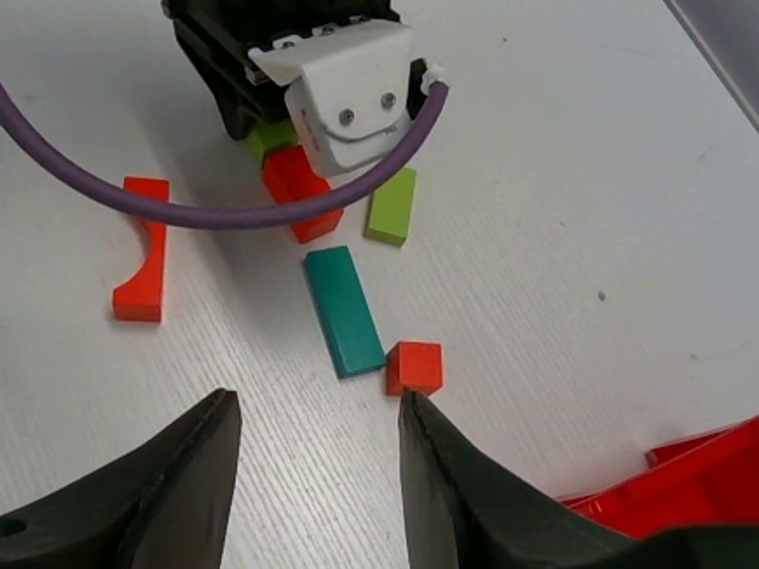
Prompt: If the photo is trimmed a little at a time from the top, which of the green bar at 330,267 or the small red cube at 414,363 gets cut off first?
Response: The green bar

Prompt: Taking the small red cube at 414,363 as zero, is the gripper's sideways error toward the camera's left or right?
Response: Left

